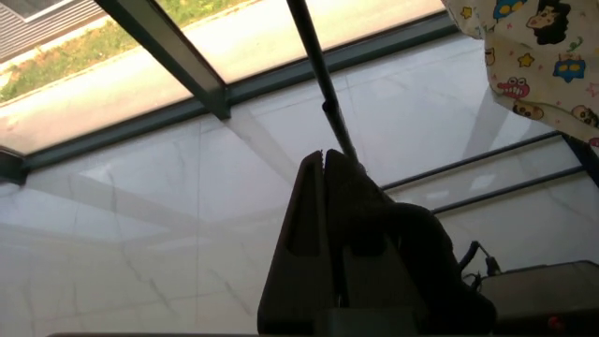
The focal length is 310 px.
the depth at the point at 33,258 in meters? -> 1.32
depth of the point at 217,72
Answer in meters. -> 1.26
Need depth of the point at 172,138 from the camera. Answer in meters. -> 1.34
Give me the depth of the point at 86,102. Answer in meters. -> 1.28
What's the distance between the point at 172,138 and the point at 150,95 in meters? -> 0.20
